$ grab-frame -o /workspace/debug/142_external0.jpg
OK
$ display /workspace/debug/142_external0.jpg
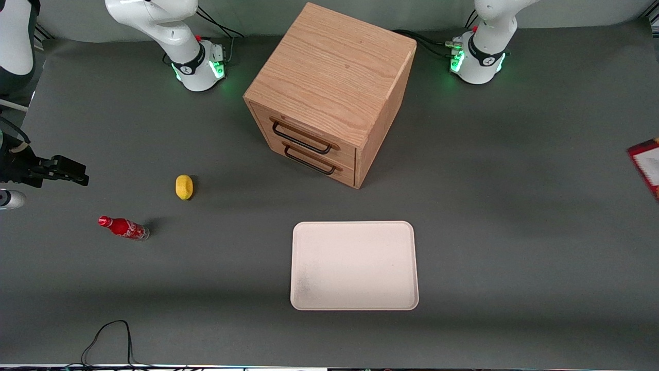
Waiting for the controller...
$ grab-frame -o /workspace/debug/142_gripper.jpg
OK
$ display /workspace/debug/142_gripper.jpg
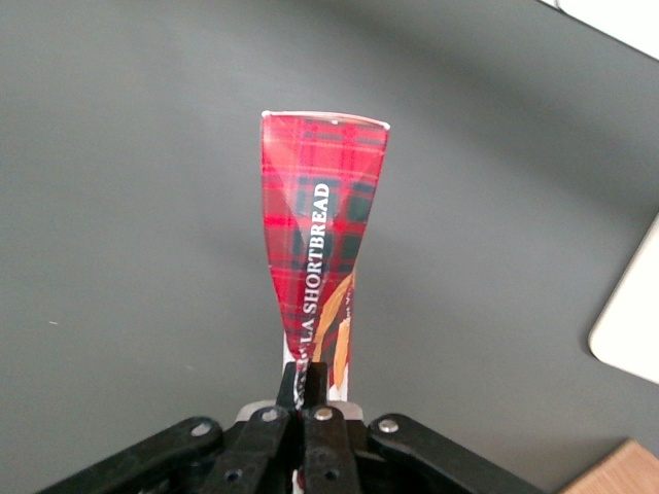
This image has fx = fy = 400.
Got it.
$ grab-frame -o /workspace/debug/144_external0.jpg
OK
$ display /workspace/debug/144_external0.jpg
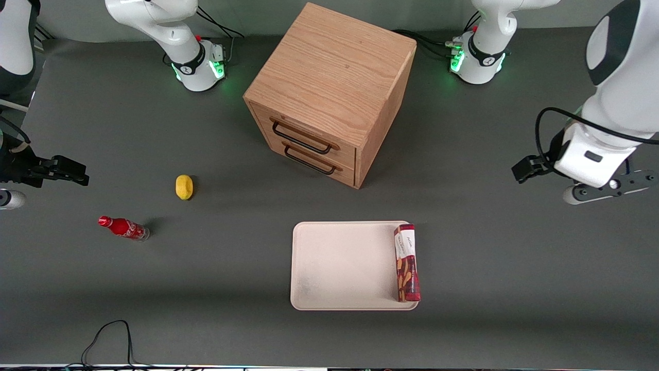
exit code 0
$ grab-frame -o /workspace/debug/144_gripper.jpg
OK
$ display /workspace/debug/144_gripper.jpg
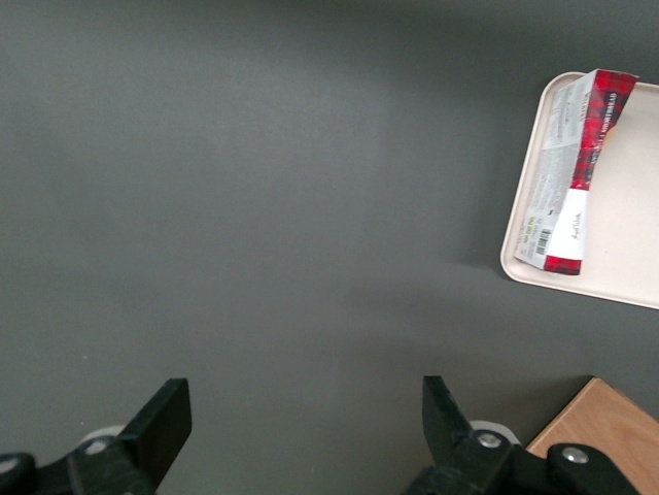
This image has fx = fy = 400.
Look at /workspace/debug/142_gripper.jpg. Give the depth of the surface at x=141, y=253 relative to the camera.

approximately 58 cm

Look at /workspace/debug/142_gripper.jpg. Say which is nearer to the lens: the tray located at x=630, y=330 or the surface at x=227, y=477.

the surface at x=227, y=477

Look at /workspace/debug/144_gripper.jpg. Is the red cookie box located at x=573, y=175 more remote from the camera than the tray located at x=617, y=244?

no

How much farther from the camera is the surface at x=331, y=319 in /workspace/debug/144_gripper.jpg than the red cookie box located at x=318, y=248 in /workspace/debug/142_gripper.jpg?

43 cm

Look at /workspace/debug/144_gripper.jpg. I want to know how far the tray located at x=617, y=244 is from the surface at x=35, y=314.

approximately 84 cm

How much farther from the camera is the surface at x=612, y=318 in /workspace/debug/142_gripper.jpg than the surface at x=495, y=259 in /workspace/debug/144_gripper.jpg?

9 cm

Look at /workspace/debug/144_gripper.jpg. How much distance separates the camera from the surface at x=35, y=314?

approximately 61 cm

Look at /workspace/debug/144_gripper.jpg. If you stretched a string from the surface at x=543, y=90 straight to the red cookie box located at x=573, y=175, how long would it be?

approximately 15 cm

